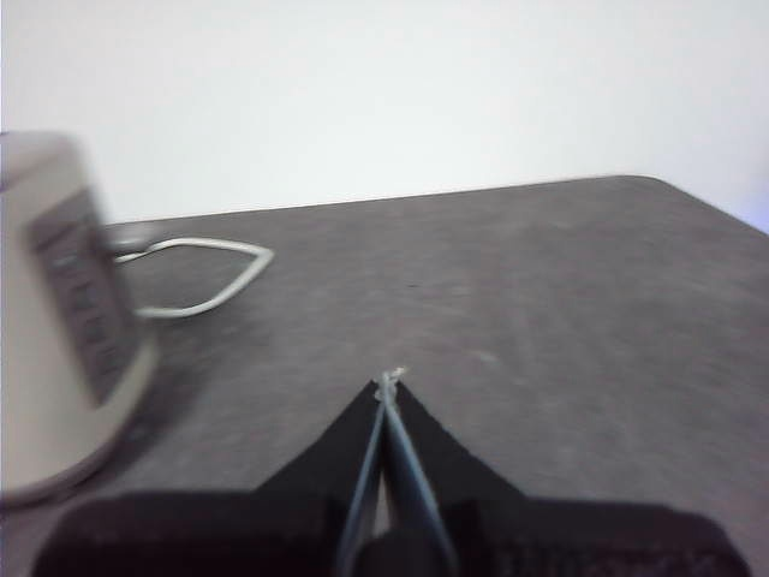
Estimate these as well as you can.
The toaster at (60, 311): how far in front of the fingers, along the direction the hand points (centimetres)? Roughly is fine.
14 centimetres along the approach axis.
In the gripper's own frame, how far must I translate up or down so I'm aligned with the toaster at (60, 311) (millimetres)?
Move 39 millimetres down.
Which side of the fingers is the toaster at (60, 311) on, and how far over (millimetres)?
Estimate: 168 millimetres to the left.
